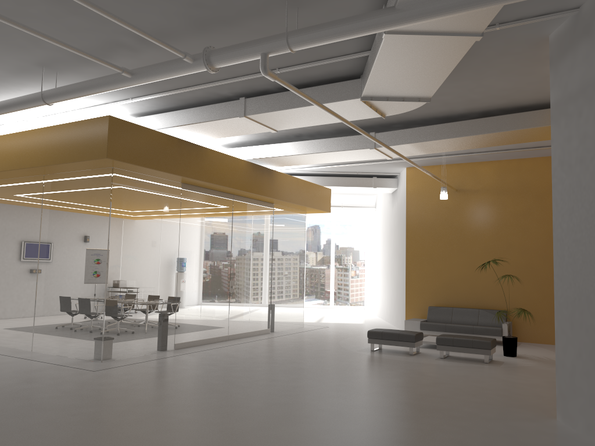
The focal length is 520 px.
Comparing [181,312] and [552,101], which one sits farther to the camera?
[181,312]

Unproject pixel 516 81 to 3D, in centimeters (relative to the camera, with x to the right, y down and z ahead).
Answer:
(327, -212, 769)

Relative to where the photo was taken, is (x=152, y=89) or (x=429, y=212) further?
(x=429, y=212)

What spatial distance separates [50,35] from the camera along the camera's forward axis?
654 cm

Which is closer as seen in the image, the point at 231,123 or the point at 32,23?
the point at 32,23

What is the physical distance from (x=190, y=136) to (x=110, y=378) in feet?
15.3

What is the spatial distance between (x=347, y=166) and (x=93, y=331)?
816 centimetres

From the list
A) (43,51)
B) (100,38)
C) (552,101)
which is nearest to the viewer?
(552,101)

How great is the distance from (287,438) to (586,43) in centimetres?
505

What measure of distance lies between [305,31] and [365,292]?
17568mm

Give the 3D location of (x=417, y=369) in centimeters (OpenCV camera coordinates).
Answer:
(200, 245, 860)

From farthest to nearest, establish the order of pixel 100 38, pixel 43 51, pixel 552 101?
pixel 43 51 → pixel 100 38 → pixel 552 101

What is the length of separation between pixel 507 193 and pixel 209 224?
24.3 feet

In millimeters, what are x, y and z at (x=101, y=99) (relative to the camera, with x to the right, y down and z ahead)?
(-3429, -2166, 9038)

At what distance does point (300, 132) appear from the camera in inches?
427

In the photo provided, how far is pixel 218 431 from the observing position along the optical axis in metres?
5.11

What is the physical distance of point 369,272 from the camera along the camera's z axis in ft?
68.7

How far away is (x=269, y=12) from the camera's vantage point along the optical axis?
582 cm

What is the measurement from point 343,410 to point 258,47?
13.9 ft

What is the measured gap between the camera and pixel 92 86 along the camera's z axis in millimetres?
6999

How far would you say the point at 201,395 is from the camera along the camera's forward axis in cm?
649

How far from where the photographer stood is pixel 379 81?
22.3 feet

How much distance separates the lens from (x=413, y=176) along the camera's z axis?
1414cm
